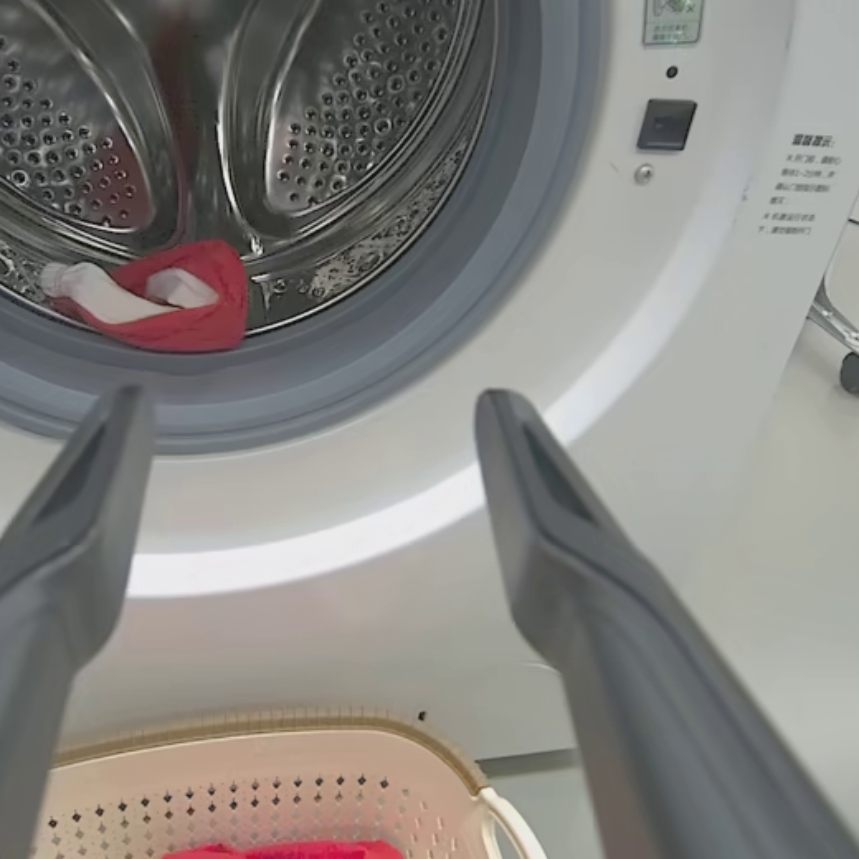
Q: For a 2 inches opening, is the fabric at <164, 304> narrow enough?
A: no
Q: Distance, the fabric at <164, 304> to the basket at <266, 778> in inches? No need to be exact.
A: The Euclidean distance from the fabric at <164, 304> to the basket at <266, 778> measures 10 inches.
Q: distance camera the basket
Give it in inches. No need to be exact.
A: In this image, the depth of the basket is roughly 17 inches.
